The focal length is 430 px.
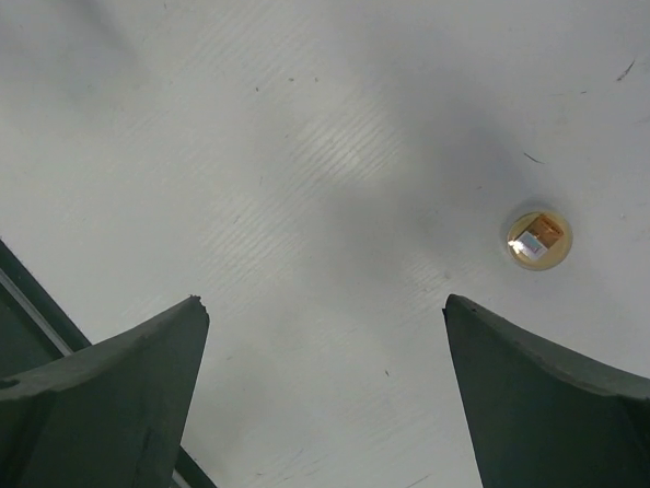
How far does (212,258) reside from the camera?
314 millimetres

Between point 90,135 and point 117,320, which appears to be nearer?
point 90,135

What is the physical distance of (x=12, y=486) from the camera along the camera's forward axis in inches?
2.41

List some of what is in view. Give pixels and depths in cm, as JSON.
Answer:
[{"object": "small loose cap", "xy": [538, 240], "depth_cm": 26.0}]

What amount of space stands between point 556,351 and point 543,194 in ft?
0.67

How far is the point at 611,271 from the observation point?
26.9cm

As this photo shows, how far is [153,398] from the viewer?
0.340 feet

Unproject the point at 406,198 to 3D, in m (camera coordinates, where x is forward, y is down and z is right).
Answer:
(0.283, -0.030, 0.054)

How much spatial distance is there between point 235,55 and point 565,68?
0.21 metres

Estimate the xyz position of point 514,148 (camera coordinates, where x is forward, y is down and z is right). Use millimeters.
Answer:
(266, -60, 119)

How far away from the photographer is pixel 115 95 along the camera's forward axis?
30.5 cm

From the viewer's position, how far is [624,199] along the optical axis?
260mm

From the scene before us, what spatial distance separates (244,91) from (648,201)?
26.5 cm

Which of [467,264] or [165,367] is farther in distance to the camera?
[467,264]

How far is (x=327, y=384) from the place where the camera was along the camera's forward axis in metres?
0.32

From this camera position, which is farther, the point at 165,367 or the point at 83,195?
the point at 83,195

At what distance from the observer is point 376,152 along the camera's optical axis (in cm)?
28.1

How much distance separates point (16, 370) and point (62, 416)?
375 millimetres
